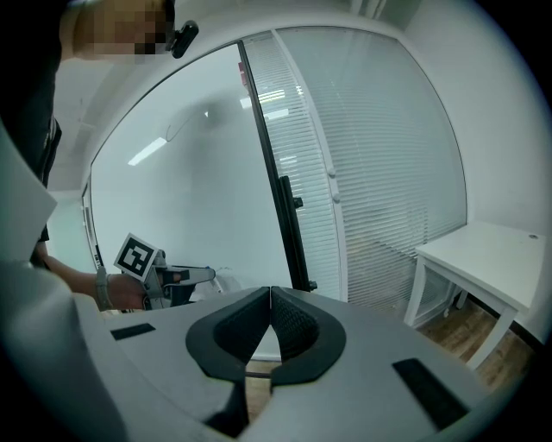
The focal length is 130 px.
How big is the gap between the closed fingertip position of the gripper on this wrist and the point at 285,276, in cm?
21.1

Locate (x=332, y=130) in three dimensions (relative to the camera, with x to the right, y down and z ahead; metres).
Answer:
(0.264, -0.412, 0.507)

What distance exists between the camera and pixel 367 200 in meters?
0.53

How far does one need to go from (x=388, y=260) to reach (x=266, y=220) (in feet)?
2.30

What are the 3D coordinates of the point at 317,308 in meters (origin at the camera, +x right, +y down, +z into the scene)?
(0.023, 0.048, 0.061)

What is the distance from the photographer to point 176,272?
0.641 feet

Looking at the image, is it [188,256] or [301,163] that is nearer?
[188,256]

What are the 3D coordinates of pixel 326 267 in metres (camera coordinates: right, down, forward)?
(0.243, 0.226, 0.577)

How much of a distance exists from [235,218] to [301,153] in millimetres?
440

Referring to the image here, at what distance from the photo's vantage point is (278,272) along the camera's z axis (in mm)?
298

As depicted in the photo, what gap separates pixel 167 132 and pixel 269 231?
43.6cm

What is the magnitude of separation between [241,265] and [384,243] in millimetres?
672

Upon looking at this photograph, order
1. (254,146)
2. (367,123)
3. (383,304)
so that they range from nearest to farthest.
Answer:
(254,146)
(367,123)
(383,304)

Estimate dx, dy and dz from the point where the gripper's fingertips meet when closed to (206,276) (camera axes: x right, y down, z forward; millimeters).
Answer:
(-137, 66, 135)

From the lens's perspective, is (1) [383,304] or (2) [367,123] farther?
(1) [383,304]

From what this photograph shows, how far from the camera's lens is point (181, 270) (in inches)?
8.01

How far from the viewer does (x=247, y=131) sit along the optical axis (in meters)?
0.27

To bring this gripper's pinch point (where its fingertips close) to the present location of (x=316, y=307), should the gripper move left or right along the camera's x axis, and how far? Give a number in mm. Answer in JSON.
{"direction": "right", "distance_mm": 29}

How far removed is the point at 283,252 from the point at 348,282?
20.80 inches

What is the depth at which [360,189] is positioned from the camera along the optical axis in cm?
52.4

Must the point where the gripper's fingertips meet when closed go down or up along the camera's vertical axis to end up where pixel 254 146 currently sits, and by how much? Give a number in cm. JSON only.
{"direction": "up", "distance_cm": 22.1}

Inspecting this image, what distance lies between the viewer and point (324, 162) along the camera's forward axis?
1.742 ft

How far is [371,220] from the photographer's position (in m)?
0.53

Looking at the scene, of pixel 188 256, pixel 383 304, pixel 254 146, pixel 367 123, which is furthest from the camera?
pixel 383 304

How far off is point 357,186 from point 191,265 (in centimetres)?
70.3

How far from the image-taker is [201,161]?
28.8 cm

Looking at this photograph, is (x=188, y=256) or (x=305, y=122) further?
(x=305, y=122)
